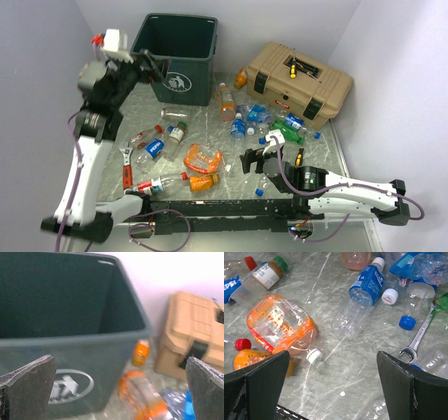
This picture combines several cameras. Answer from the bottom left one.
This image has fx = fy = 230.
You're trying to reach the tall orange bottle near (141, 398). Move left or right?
Right for the tall orange bottle near (141, 398).

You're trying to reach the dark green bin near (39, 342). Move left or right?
Left for the dark green bin near (39, 342).

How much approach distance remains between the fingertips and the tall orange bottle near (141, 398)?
15.2 cm ahead.

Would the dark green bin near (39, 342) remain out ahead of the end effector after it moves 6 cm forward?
Yep

